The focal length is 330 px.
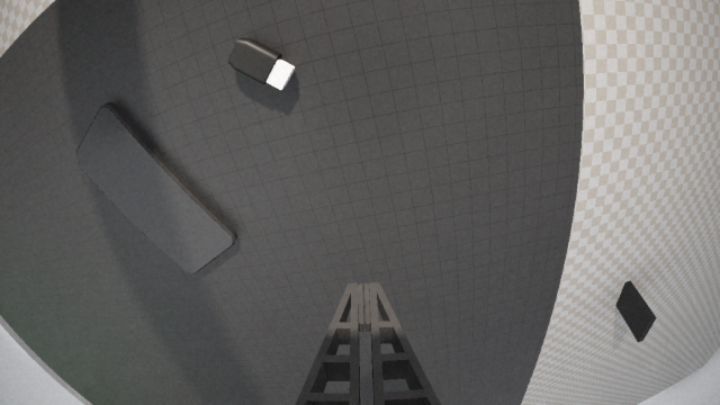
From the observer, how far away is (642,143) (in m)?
1.02

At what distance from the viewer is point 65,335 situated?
37.7 centimetres

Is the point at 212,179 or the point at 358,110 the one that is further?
the point at 212,179

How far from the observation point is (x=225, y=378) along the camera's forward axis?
1.251 ft

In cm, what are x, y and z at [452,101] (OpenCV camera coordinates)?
(5.8, -6.3, 19.7)

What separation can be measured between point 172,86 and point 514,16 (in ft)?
0.73

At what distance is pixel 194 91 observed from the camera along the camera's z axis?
0.631 feet

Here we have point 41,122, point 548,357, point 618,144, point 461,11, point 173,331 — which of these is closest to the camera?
point 461,11

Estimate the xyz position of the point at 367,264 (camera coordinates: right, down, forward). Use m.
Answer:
(0.006, 0.051, 0.266)

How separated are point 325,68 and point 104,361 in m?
0.58

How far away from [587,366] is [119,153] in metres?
2.89

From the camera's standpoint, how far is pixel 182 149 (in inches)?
8.40

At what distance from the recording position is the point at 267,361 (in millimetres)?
350

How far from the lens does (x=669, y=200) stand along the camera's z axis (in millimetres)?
1157

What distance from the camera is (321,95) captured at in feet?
0.64

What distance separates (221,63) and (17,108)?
23.5 centimetres

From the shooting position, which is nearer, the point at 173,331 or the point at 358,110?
the point at 358,110
